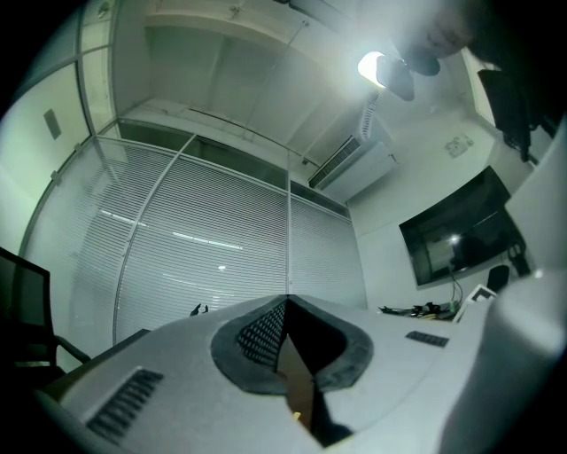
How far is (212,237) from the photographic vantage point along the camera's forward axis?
949 millimetres

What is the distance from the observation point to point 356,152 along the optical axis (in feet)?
4.689

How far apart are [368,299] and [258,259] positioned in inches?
63.65

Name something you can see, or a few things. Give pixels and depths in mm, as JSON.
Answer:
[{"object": "blinds", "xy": [221, 240], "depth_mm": 981}]

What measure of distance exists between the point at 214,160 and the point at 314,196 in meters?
1.372

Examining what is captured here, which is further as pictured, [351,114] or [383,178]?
[383,178]

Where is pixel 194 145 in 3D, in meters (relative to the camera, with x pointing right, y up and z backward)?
(-1.022, 0.913, -1.177)

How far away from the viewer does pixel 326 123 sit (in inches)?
66.48

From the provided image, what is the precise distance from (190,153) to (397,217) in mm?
2625

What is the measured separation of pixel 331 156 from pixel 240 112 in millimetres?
1497

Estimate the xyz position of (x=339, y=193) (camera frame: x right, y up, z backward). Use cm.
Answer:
(87.5, 56.1, -207.4)

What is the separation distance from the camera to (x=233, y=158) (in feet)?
4.585

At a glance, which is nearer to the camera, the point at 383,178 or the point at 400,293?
the point at 400,293

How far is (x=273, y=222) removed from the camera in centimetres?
132.3

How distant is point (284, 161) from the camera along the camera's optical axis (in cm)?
188.0

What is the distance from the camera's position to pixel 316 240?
60.31 inches

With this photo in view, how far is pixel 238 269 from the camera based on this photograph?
0.966 metres
